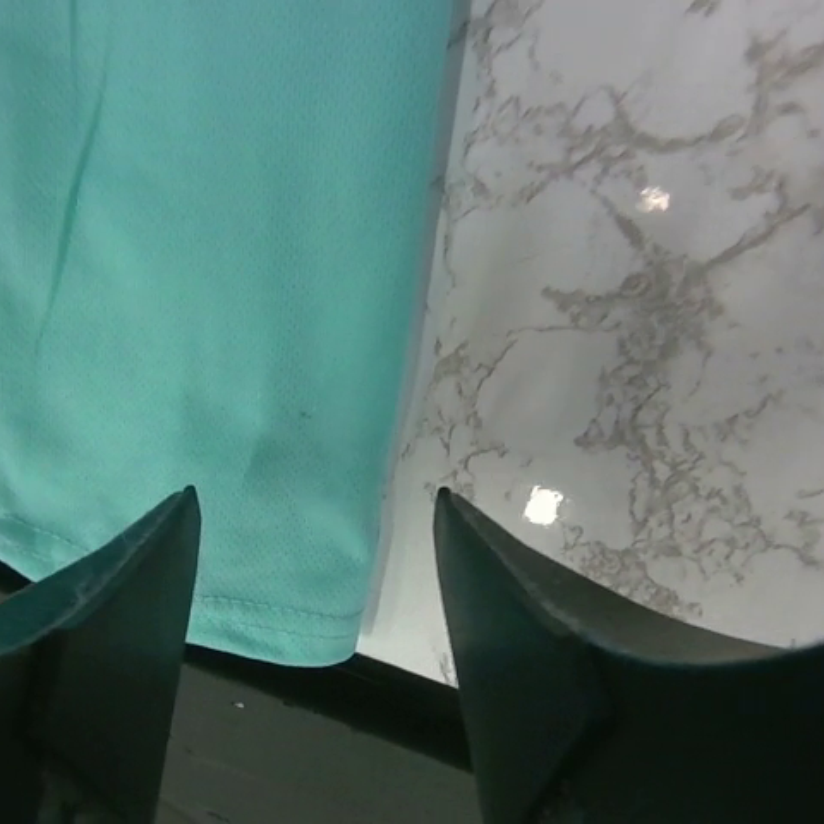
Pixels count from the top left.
Input: Is the teal t-shirt at pixel (98,244) leftwards compared to the claw? Yes or no?
Output: Yes
Input: Would the hand remain short of the teal t-shirt at pixel (98,244) following a 3.6 centimetres forward move along its axis? Yes or no?
Output: Yes
